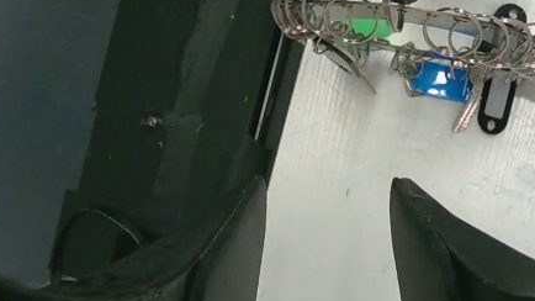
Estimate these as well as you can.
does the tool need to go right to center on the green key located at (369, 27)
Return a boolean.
true
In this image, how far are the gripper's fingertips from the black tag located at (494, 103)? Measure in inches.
8.1 in
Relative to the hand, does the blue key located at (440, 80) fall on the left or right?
right
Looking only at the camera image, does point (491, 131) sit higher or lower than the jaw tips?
higher
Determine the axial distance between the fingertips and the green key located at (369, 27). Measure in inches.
3.0 in
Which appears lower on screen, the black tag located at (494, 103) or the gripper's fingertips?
the gripper's fingertips
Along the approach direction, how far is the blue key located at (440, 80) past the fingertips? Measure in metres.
0.143 m
